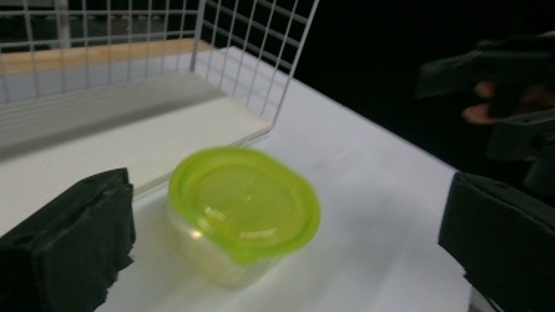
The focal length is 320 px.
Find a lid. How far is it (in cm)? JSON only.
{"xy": [238, 195], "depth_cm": 22.5}
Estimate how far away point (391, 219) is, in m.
0.35
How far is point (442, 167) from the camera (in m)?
0.48
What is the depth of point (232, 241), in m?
0.18
